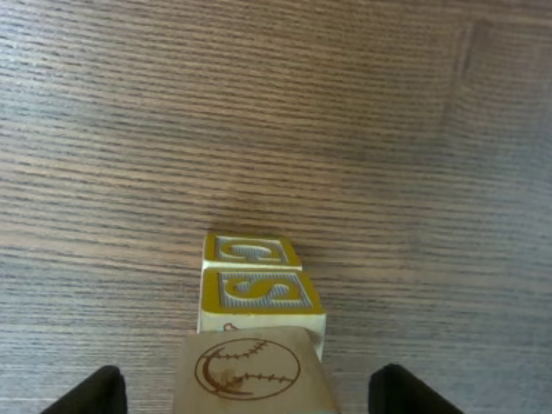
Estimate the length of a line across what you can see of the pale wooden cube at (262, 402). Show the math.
Actual size ≈ 2.9 cm
Opposite edges: (174, 402), (336, 402)
Size in pixels = 336 - 174 = 162 px
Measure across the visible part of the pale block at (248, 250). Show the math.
Actual size ≈ 2.9 cm
Opposite edges: (204, 250), (294, 251)
Size in pixels = √((294 - 204)² + (251 - 250)²) = 90 px
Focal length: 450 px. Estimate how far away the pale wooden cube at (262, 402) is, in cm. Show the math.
Depth = focal length × actual size / size in pixels = 450 × 2.9 / 162 = 8.1 cm
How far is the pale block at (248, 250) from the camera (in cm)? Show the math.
Depth = focal length × actual size / size in pixels = 450 × 2.9 / 90 = 14.5 cm
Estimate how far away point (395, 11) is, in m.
0.14
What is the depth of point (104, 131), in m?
0.15
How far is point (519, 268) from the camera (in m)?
0.17
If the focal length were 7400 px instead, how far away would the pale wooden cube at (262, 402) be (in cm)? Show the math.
Depth = focal length × actual size / size in pixels = 7400 × 2.9 / 162 = 132.5 cm
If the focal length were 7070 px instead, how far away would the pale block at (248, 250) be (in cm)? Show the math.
Depth = focal length × actual size / size in pixels = 7070 × 2.9 / 90 = 227.8 cm
